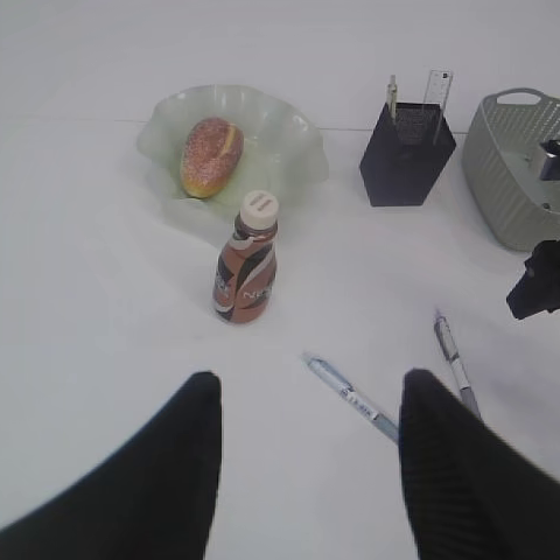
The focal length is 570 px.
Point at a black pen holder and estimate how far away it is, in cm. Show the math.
Location: (408, 152)
Endpoints: (387, 205), (428, 105)
Size in the image = √((428 − 387)² + (205 − 105)²) = 108 px
True size ≈ 12.9 cm
Distance = focal length × true size / size in the image = 570 × 12.9 / 108 = 68.1 cm
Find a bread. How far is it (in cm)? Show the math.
Location: (214, 146)
Endpoints: (193, 195), (225, 120)
Size in the image = √((225 − 193)² + (195 − 120)²) = 82 px
True size ≈ 9.7 cm
Distance = focal length × true size / size in the image = 570 × 9.7 / 82 = 67.4 cm
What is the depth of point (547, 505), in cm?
7.2
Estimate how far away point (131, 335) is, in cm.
56.4
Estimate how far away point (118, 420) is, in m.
0.516
